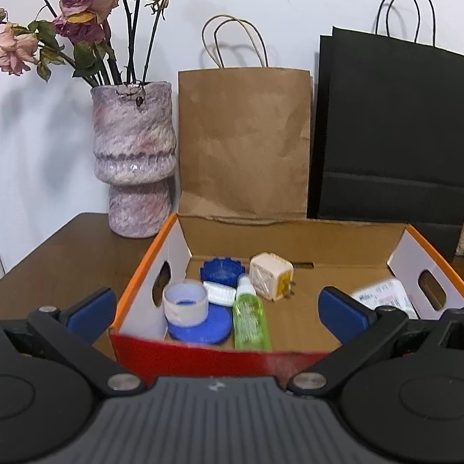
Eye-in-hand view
Prompt: Work out whether the cream plug adapter or the green bottle is the more distant one.
Response: The cream plug adapter

Prompt: closest to cam between the blue lid and the bench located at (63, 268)?
Response: The blue lid

Prompt: Would the cream plug adapter go between two walls 100 millimeters apart? (Y/N)
Response: Y

Prompt: Which is further off, the blue cap or the tape roll?
Response: The blue cap

Prompt: What's the range from the camera to the box (mm)?
Response: 317 millimeters

